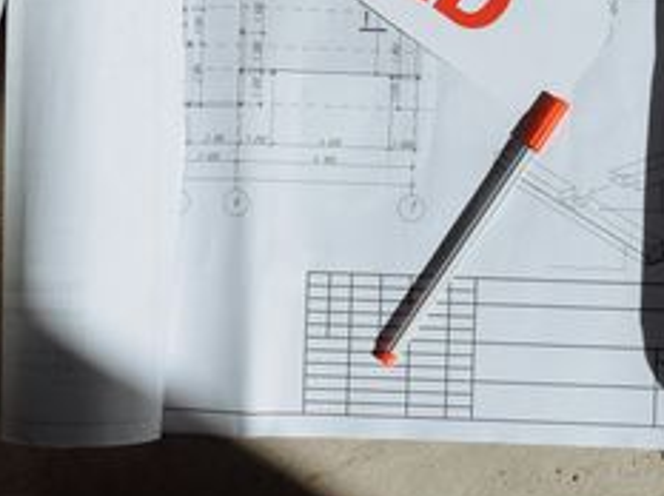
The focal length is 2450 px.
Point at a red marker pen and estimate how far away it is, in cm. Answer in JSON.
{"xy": [471, 220], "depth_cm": 119.3}
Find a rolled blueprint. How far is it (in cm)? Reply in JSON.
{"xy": [89, 27], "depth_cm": 114.7}
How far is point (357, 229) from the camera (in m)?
1.199
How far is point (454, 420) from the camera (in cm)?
119.3
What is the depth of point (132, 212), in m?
1.153
